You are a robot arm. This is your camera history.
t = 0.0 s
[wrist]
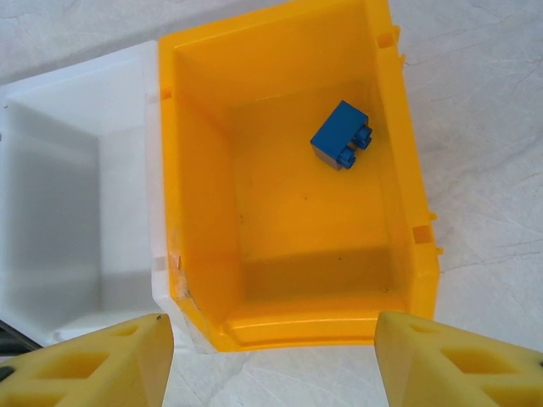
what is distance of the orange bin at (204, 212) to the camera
Approx. 19.5 cm.
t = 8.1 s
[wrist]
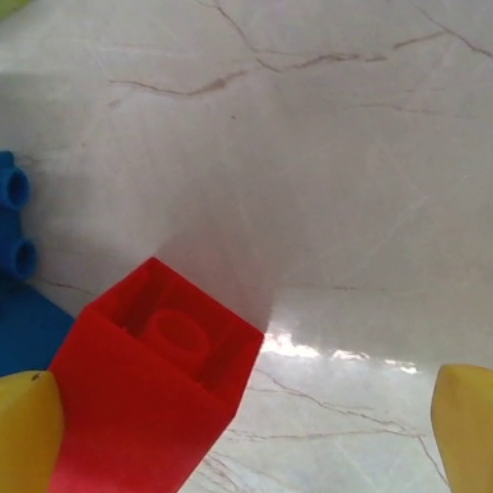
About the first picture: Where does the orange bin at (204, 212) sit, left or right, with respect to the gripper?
Left.
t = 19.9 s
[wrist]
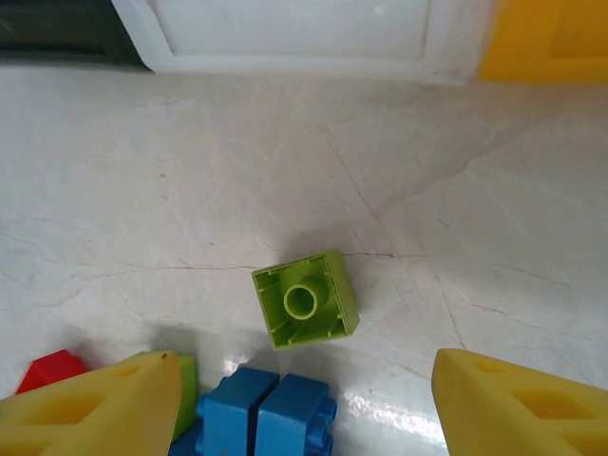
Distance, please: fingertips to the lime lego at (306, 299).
Approx. 5.7 cm.
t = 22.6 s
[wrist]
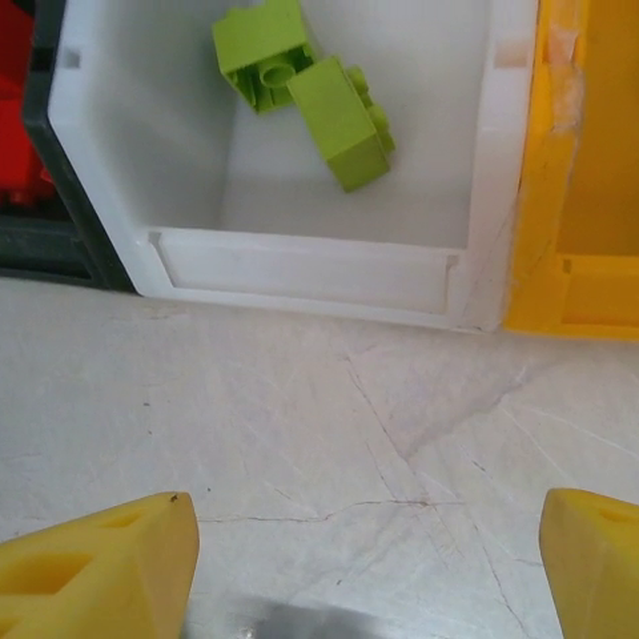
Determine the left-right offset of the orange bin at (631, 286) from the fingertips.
Right: 6.8 cm.
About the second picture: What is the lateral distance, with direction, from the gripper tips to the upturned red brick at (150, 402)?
Left: 1.7 cm.
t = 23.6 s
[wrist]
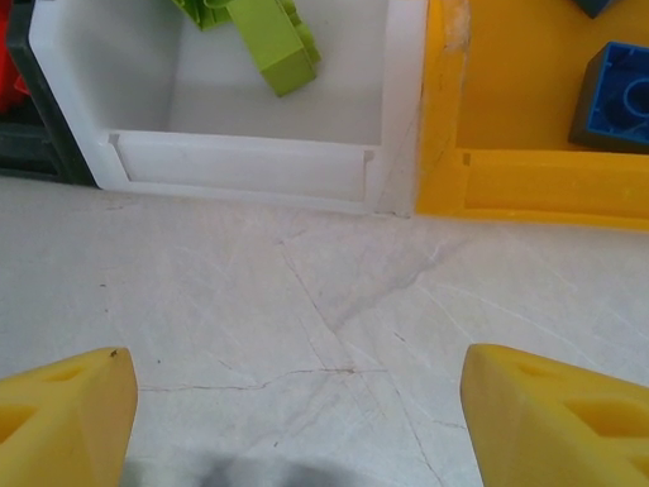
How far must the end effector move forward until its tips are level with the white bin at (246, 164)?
Approx. 9.0 cm.
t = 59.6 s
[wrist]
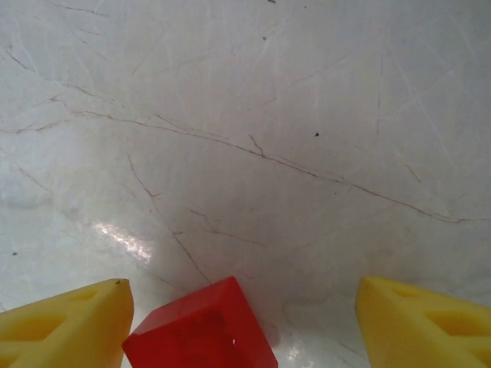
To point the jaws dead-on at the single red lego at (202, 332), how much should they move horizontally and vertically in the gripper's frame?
Left: 1.1 cm, then down: 0.4 cm.
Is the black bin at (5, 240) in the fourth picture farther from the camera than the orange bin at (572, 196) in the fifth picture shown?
Yes.
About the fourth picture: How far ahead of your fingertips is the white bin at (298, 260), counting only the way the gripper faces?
Approx. 7.9 cm.
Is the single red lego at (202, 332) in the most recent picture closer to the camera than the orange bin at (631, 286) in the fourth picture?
Yes.
